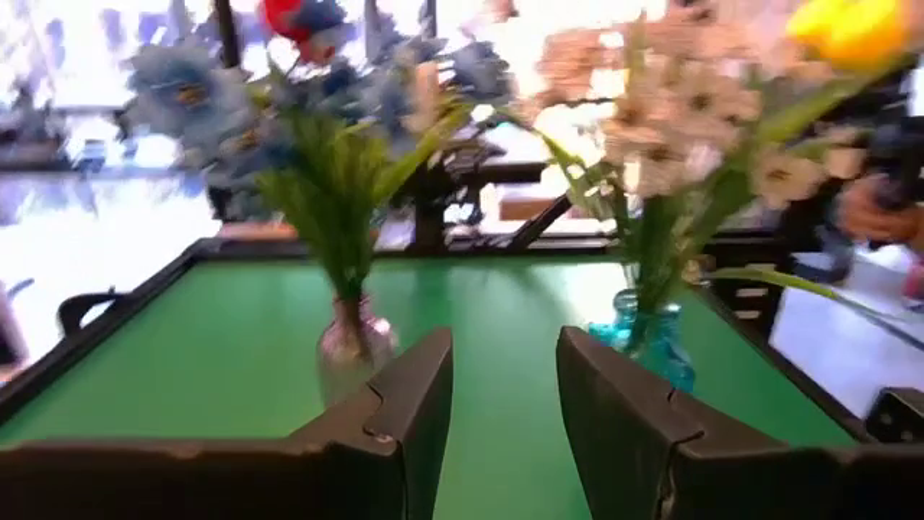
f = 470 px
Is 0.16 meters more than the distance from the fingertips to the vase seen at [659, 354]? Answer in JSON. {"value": false}
